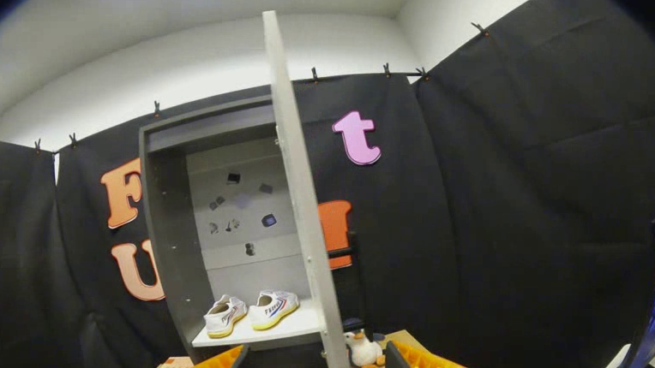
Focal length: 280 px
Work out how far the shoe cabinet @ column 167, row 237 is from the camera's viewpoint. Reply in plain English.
0.63 meters from the camera.
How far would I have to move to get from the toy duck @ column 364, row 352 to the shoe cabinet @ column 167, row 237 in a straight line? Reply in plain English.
Estimated: 0.74 meters.
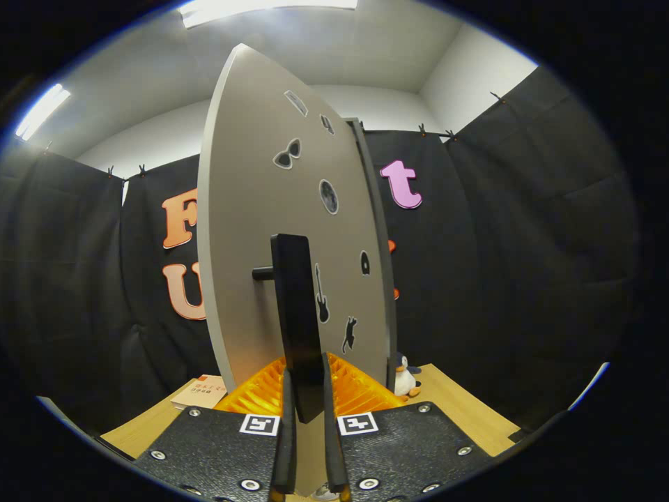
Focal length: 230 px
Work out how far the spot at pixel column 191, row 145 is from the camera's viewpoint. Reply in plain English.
1.13 meters from the camera.
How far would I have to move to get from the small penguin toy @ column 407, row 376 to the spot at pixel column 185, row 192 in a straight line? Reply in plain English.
Estimated: 1.37 meters.
